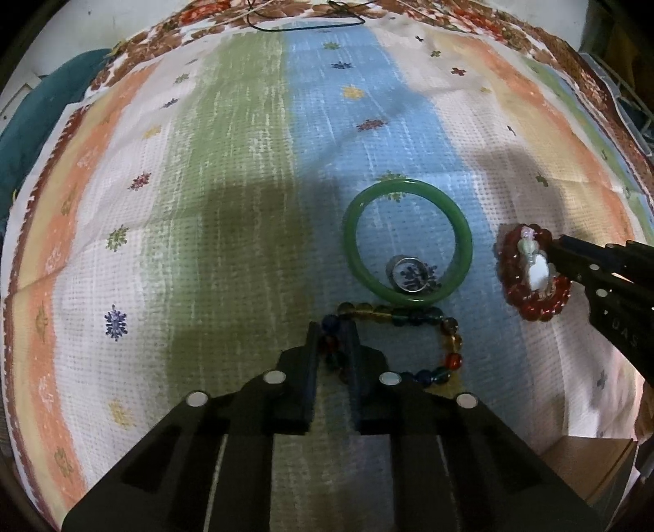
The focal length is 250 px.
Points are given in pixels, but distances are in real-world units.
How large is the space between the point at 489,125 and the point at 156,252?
27.3 cm

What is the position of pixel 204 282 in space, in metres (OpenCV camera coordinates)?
(-0.068, 0.007, 0.123)

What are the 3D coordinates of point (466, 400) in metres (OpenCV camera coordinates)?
(0.042, 0.041, 0.063)

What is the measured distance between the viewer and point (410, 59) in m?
0.207

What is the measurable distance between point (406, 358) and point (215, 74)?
32.6 centimetres

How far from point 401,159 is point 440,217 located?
0.153 feet

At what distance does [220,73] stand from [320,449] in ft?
1.137

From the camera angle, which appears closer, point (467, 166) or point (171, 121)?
point (467, 166)

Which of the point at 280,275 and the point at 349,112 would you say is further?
the point at 349,112

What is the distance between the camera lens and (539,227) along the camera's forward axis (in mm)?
121

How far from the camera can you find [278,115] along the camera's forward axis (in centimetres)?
16.7

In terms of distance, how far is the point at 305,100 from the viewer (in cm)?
17.4

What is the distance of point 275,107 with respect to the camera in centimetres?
17.1

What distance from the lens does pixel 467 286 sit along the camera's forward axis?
0.123m

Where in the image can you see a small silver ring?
(411, 278)

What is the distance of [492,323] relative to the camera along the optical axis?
0.378 ft

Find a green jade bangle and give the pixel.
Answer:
[409,242]

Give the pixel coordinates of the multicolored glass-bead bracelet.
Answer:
(446,340)

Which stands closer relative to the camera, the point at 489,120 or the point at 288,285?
the point at 288,285

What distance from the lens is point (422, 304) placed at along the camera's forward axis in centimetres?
11.9
